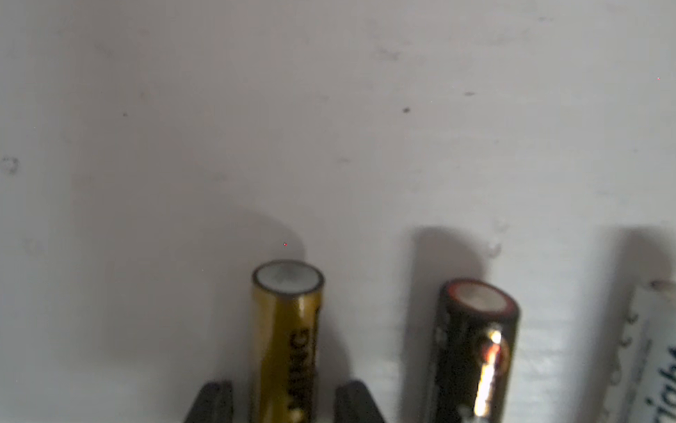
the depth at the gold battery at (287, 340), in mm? The gold battery at (287, 340) sits about 85 mm away.
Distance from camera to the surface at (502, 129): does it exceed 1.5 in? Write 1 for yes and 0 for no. 1
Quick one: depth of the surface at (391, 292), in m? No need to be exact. Roughly 0.10 m from the viewpoint.
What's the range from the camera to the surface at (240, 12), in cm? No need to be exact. I'd say 8 cm.
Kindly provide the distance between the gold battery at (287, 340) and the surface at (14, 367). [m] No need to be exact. 0.06 m or so.
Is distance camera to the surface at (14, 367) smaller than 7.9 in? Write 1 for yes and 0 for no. 1
